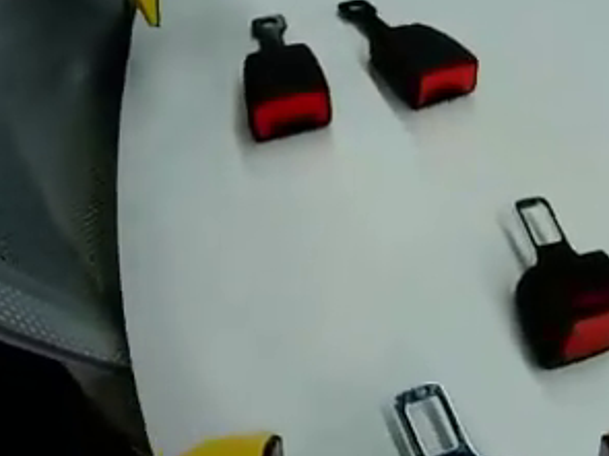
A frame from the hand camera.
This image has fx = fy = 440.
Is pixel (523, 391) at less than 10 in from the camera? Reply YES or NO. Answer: YES
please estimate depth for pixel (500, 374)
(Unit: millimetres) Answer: ~172 mm
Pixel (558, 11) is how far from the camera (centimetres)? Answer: ~38.8 cm
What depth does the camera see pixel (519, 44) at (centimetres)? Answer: ~33.9 cm
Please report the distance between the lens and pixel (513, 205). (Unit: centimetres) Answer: ~22.8 cm
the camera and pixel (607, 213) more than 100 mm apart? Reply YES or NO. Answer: YES
